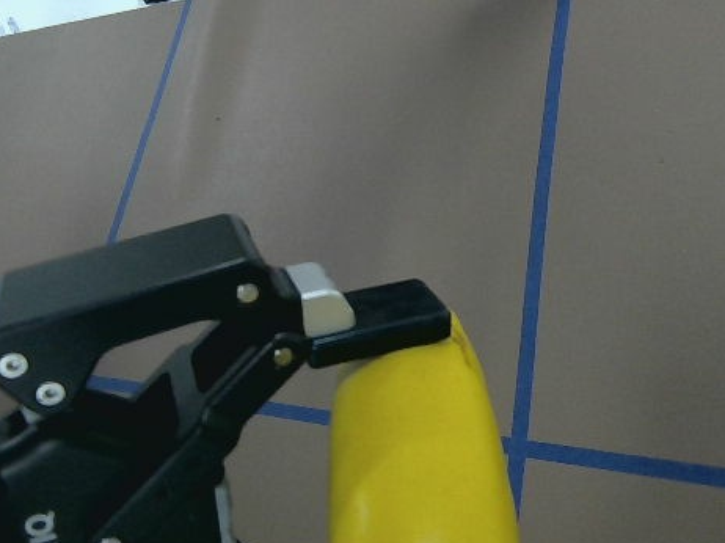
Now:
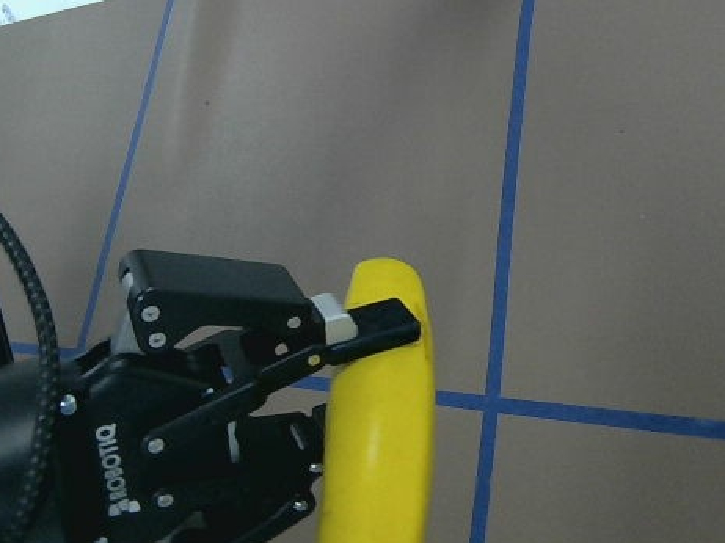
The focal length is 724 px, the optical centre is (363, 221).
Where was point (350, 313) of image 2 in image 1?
moved
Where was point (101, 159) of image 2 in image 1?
[102, 173]
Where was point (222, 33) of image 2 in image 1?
[236, 49]
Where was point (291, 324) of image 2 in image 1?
moved
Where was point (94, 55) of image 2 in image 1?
[102, 68]
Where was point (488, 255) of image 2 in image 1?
[516, 286]
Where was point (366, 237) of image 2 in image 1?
[383, 263]
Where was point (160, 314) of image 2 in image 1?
moved
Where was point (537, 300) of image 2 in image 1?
[569, 336]
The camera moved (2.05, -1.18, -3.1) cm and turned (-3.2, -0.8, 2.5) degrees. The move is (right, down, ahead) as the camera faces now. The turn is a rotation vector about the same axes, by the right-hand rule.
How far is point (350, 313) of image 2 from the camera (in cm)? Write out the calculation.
In image 1: it moved, so can't triangulate
Estimated depth ≈ 26.6 cm
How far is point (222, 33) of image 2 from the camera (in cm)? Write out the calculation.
In image 1: (236, 49)
Lens distortion: small
Corrected for the turn = (236, 49) rotated by (3.2, 0.8, -2.5) degrees = (236, 12)
Disparity in y = 12 - 33 = -21 px
Pixels from centre = 12 - 221 = -209 px
Depth = (focal length × move down - pixels from centre × move ahead) / disparity = (724 × (-1.18) - (-209) × (-3.1)) / (-21) = (-854.32 - 647.9) / (-21) = -1502.22 / (-21) = 71.5 cm
